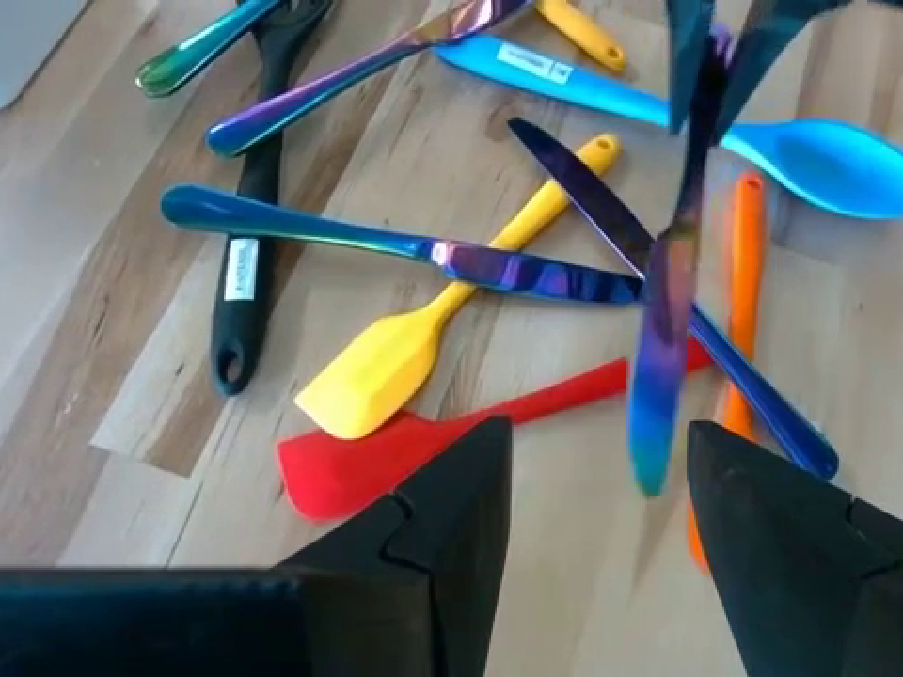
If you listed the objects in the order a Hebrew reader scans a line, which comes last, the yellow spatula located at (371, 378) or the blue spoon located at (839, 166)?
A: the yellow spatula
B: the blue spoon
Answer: A
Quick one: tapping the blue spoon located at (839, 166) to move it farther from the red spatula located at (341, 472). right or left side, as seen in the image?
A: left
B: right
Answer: A
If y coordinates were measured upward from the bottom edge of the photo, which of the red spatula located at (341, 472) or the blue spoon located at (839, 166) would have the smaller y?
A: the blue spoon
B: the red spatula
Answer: B
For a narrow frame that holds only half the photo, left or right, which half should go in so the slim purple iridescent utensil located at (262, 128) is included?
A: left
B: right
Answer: A
